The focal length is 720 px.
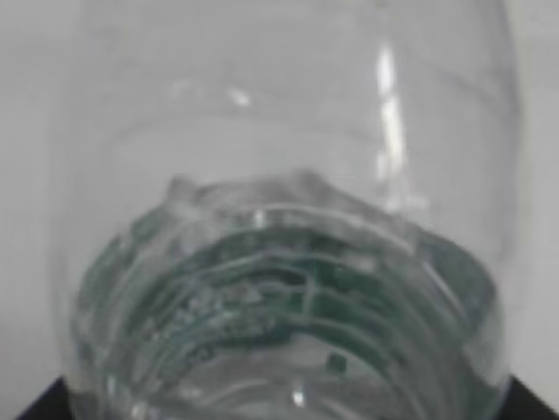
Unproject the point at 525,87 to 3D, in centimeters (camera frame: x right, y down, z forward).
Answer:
(11.6, -5.8, 34.1)

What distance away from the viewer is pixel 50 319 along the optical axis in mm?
226

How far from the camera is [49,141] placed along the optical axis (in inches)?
12.32

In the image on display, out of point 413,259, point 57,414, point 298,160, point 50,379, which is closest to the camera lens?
point 57,414

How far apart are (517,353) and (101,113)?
209 millimetres

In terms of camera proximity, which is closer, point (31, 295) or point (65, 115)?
point (31, 295)

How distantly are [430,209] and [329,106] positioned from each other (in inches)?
3.15

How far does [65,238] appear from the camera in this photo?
26.0 cm

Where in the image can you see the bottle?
[289,281]

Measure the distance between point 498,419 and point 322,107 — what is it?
0.237 meters

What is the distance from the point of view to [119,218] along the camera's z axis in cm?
26.7

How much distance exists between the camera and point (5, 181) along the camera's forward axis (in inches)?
11.36

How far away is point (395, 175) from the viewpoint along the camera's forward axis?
0.930 feet

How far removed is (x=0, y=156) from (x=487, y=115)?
0.212m

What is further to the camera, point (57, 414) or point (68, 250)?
point (68, 250)

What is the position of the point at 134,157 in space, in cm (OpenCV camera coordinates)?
(-6.1, -2.2, 29.9)

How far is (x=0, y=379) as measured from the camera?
20.7 cm

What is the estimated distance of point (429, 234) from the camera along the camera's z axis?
256 mm
